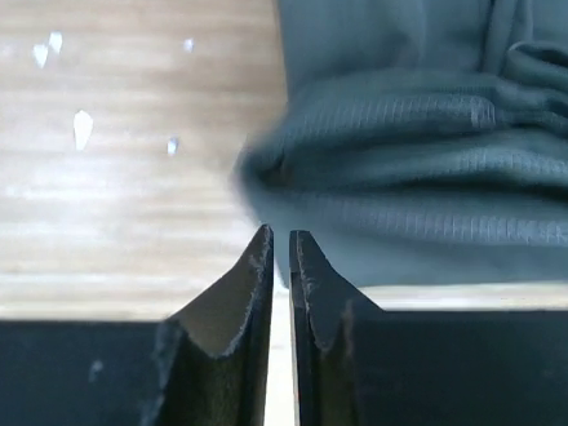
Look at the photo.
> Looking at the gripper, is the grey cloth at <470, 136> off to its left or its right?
The lateral correction needed for the grey cloth at <470, 136> is to the right.
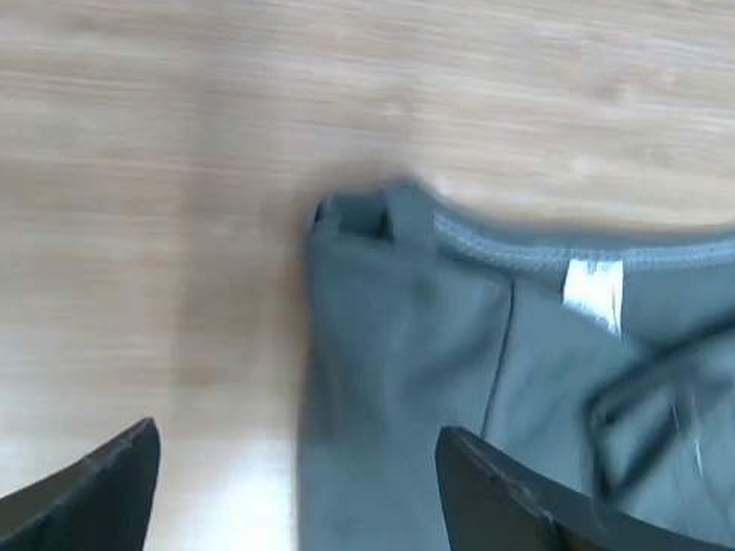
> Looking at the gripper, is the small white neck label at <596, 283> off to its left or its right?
The lateral correction needed for the small white neck label at <596, 283> is to the right.
